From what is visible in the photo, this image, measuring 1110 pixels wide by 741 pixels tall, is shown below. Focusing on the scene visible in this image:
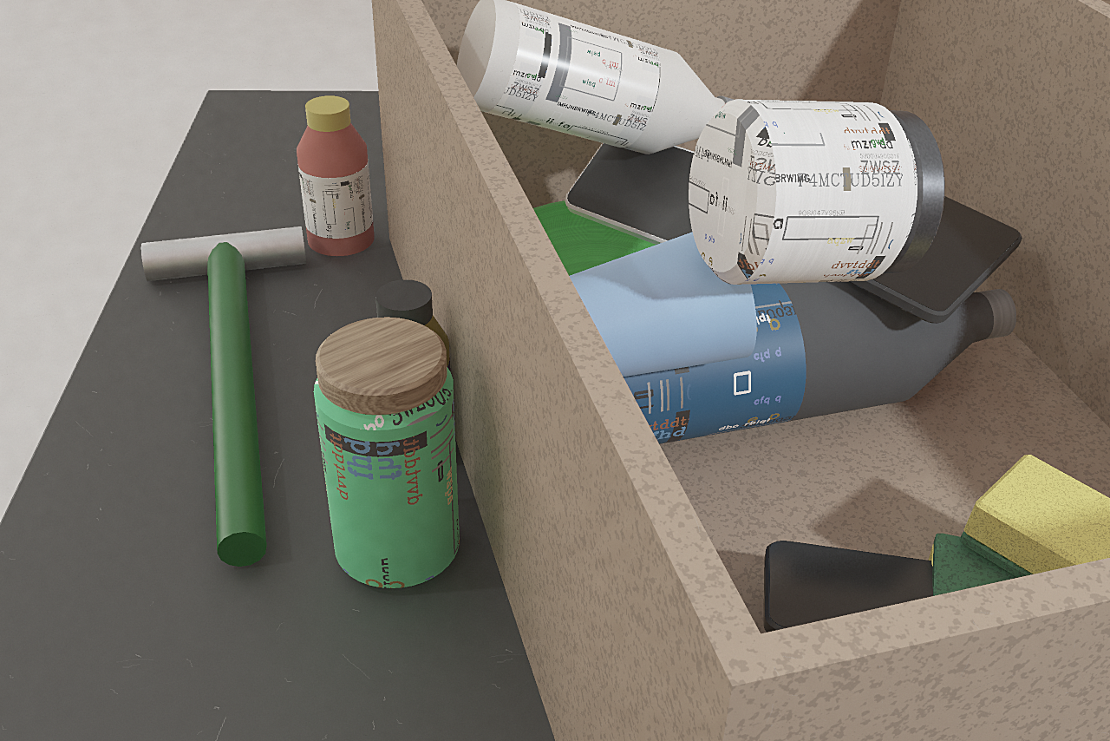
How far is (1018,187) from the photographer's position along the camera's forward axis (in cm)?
76.8

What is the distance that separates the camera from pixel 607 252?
846 millimetres

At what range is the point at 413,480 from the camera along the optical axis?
56.0 cm

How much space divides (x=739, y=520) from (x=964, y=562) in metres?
0.123

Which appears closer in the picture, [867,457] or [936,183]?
[936,183]

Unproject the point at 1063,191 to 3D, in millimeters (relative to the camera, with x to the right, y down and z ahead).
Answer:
(313, -110, 727)

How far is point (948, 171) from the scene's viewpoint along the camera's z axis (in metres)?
0.842

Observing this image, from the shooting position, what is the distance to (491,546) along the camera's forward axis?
24.91 inches

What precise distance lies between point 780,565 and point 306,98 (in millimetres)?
694

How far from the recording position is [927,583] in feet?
1.866

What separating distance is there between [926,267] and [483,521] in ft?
0.963

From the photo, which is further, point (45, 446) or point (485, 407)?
point (45, 446)

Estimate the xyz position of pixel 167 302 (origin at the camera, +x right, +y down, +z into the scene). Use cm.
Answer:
(-26.6, -4.7, 81.1)

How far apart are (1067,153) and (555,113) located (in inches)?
12.31

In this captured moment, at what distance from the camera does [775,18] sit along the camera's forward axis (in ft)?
2.783

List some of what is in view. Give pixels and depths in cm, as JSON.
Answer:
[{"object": "hammer", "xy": [231, 369], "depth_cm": 71.1}]

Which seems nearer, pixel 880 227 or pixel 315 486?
pixel 880 227

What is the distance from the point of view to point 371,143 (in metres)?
1.008
